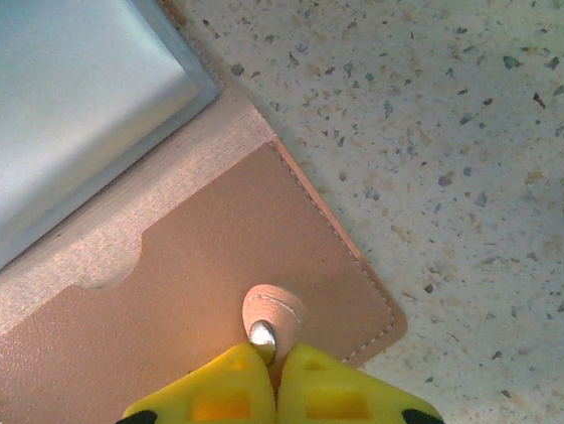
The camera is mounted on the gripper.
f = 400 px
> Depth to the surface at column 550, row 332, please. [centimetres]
9.4 centimetres
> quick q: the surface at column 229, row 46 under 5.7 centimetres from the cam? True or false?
false
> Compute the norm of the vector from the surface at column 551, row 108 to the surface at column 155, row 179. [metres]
0.103 metres
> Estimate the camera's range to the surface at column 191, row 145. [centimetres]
10.6 centimetres
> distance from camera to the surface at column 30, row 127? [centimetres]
10.0 centimetres
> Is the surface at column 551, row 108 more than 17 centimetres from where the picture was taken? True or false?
false
